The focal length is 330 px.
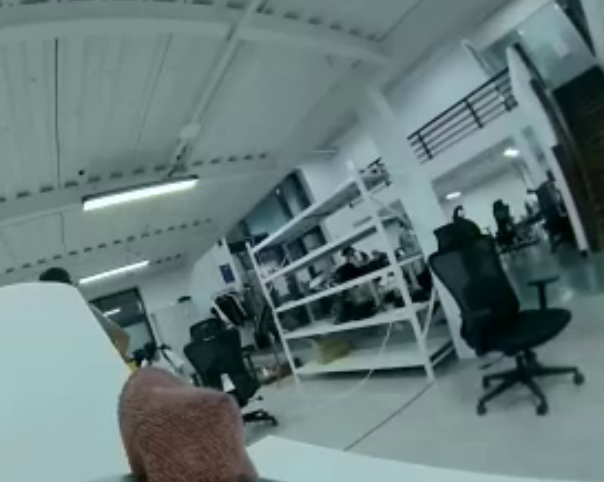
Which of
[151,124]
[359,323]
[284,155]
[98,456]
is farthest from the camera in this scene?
[284,155]

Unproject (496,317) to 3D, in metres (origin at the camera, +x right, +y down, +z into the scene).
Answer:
(1.185, 0.403, 1.971)

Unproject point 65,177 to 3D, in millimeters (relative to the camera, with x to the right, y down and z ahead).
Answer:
(-2189, -715, 2701)

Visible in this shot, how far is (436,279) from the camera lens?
308.7 centimetres

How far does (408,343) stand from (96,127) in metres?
3.592

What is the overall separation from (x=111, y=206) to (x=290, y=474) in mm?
3950

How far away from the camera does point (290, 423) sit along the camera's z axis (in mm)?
2779

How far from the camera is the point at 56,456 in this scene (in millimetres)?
122

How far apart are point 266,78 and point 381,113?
1132mm

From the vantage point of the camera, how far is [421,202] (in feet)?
10.535

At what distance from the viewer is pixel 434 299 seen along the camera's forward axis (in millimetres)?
3144

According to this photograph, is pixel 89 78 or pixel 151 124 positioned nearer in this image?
pixel 89 78

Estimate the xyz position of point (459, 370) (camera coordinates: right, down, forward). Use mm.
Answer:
(1388, 1027, 2753)

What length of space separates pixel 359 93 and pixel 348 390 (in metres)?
2.934

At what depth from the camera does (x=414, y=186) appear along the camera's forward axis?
3.242 meters

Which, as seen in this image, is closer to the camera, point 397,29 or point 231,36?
point 231,36

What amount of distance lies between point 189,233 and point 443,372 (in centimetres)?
408.0

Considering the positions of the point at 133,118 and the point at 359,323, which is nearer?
the point at 133,118

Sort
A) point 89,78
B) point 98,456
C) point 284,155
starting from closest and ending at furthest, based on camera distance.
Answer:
point 98,456
point 89,78
point 284,155

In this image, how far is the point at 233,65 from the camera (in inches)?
103.48

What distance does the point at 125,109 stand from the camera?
7.907 ft

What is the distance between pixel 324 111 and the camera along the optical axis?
12.344 feet

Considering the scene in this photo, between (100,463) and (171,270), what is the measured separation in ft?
18.698
